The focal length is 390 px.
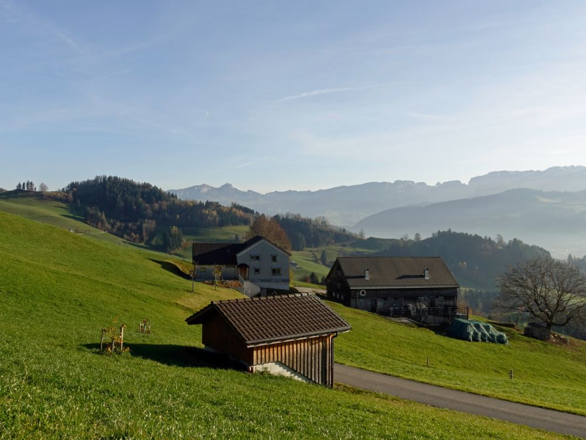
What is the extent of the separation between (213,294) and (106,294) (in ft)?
62.8

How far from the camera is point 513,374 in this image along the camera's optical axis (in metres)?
42.2

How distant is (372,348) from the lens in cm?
4209

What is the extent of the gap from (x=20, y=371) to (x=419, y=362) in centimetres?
3674

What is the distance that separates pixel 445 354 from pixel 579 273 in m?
42.0

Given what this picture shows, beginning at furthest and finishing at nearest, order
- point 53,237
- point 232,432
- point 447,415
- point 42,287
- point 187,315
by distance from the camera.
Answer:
point 53,237
point 187,315
point 42,287
point 447,415
point 232,432

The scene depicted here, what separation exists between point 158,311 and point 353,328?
76.0ft

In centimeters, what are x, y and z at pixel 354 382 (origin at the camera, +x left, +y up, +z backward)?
(-410, -1089, -2642)

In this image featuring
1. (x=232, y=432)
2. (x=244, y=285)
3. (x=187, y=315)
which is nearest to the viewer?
(x=232, y=432)

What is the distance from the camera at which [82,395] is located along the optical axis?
38.0ft

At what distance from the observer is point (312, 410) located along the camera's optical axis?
15078 mm

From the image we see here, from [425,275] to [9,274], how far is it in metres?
63.7

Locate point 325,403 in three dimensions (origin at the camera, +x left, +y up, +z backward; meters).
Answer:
(-1.39, -7.81, -16.83)

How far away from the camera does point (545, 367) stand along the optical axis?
46656 mm

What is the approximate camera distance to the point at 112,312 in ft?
109

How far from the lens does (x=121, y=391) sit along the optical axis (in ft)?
42.1

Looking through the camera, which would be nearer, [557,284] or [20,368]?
[20,368]

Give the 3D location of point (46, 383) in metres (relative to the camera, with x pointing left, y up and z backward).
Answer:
(7.46, -4.95, -11.91)

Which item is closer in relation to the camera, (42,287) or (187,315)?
(42,287)

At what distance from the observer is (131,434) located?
857cm

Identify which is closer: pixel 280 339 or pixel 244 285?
pixel 280 339

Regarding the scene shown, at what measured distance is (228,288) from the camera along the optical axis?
7019cm

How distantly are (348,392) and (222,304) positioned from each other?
887 cm
